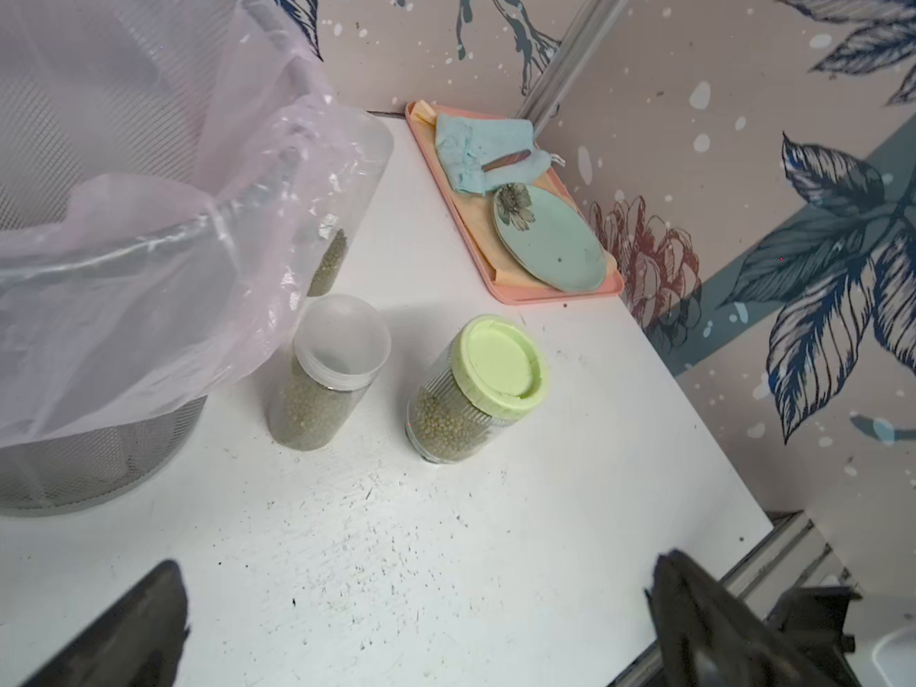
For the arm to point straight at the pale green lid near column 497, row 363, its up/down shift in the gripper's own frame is 0.11 m down.
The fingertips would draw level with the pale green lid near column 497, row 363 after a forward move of 0.25 m.
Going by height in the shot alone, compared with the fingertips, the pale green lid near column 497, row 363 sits higher.
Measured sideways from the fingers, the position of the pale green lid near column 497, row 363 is 0.07 m to the right.
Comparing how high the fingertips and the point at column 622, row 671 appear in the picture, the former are higher.
